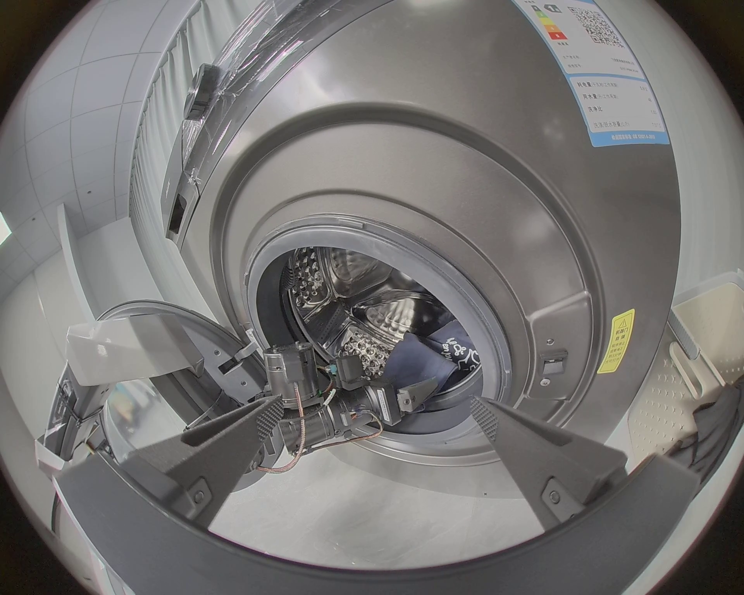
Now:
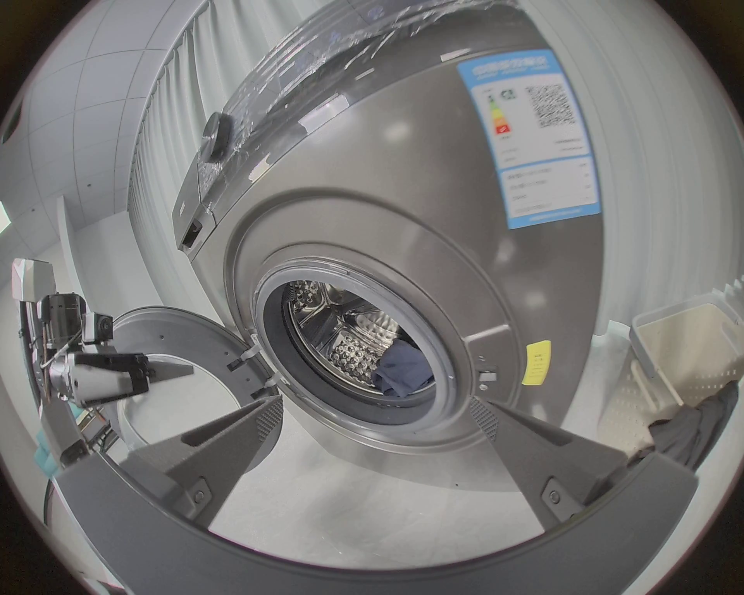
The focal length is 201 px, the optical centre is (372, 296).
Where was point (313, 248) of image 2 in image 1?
[315, 199]
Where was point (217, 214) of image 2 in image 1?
[200, 180]
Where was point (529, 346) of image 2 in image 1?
[615, 319]
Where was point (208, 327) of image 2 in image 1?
[196, 322]
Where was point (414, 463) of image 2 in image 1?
[438, 472]
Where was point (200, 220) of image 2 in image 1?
[184, 195]
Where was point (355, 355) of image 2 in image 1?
[366, 352]
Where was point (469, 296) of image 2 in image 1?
[543, 247]
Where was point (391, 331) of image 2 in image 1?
[405, 324]
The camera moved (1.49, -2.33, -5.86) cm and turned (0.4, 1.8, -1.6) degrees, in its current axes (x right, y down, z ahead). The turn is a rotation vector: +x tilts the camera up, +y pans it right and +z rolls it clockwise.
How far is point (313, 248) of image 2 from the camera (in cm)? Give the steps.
Same point in image 1: (315, 199)
Lens distortion: too large to triangulate
Depth: about 19.3 cm
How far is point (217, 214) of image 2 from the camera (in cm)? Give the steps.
Same point in image 1: (200, 180)
Lens distortion: too large to triangulate
Depth: about 21.2 cm
